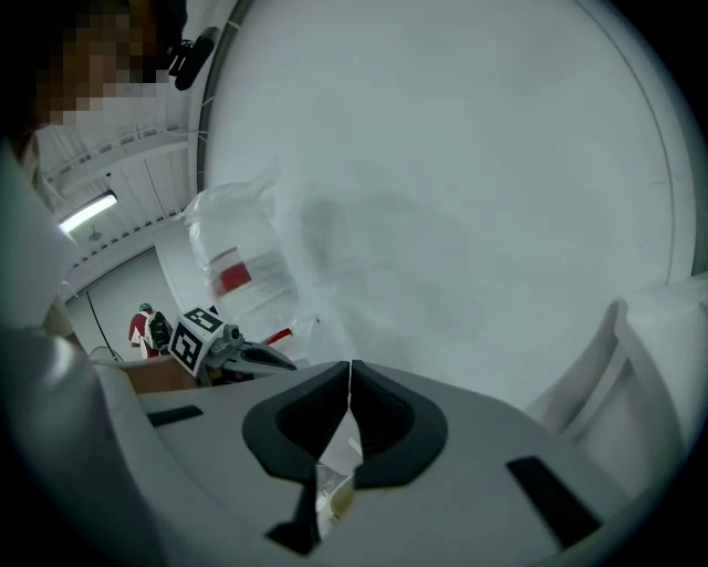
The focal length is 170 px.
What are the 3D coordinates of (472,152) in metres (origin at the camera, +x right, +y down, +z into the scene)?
(0.211, -0.226, 0.216)

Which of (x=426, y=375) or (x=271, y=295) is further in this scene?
(x=426, y=375)

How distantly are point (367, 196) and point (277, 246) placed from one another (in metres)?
0.308

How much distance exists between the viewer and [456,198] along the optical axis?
0.274 m

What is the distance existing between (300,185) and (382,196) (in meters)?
0.333

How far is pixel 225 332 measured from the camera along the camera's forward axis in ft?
0.727

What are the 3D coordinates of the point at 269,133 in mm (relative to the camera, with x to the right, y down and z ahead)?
(-355, -609, 519)

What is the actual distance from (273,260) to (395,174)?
0.393 meters

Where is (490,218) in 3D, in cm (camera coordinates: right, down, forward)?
(25.1, -11.2, 24.8)

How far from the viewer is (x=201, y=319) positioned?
201 mm

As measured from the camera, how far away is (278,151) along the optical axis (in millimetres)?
529

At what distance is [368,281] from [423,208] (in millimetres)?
267

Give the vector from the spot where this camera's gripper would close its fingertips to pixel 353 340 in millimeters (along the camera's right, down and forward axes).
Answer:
(3, 223, 619)

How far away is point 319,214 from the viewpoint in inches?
20.88

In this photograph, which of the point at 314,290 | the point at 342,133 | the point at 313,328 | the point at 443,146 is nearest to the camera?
the point at 443,146

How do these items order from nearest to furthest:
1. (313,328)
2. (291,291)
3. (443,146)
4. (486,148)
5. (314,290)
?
1. (486,148)
2. (443,146)
3. (291,291)
4. (313,328)
5. (314,290)

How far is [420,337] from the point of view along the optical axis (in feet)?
1.546

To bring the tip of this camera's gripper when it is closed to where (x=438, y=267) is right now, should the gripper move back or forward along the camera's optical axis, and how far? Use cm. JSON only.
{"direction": "forward", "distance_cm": 25.0}

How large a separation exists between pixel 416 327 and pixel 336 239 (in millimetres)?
367

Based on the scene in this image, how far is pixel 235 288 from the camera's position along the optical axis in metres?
0.388

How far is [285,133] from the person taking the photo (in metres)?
0.467

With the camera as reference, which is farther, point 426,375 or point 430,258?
point 426,375

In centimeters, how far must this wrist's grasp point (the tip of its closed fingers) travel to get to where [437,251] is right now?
32.5

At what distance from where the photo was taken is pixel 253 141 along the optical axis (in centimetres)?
60.8

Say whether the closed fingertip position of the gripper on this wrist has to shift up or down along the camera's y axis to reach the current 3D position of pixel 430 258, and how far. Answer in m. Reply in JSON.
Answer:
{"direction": "up", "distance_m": 0.100}

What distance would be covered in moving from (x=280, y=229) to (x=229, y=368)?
2.252 feet

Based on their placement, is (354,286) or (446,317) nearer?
(446,317)
